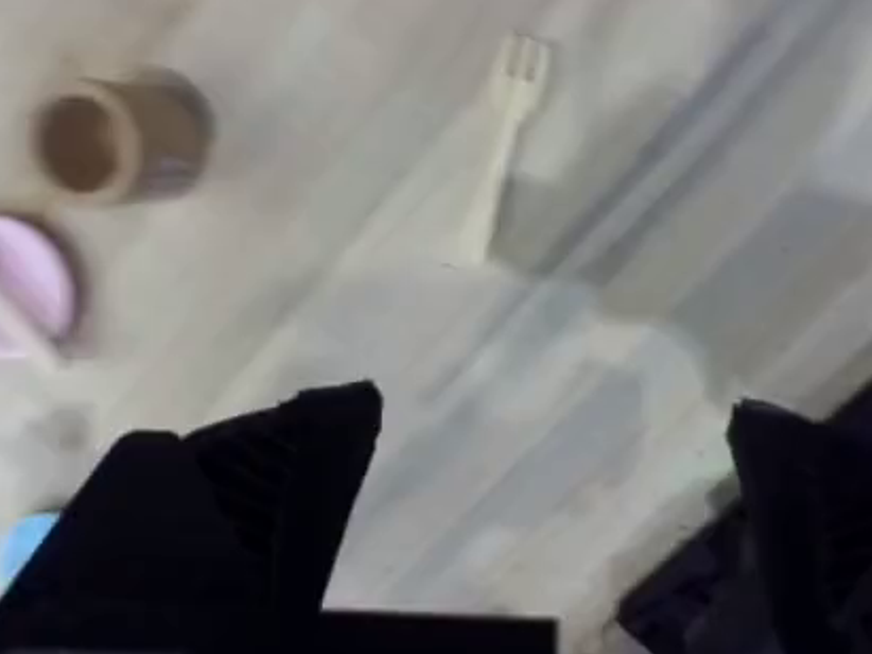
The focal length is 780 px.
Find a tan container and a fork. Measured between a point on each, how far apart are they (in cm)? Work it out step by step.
Tan container: pixel (121, 130), depth ~ 35.1 cm
Fork: pixel (518, 85), depth ~ 37.7 cm
Gap in the image plane ~ 18.1 cm
Depth gap = 37.7 - 35.1 = 2.6 cm
Total distance = sqrt(gap in the image plane**2 + depth gap**2) = sqrt(18.1**2 + 2.6**2) = 18.3 cm
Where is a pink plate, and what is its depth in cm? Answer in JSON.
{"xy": [13, 249], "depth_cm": 42.6}
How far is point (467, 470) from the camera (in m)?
0.433
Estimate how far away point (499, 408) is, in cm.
42.1
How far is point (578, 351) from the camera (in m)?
0.408
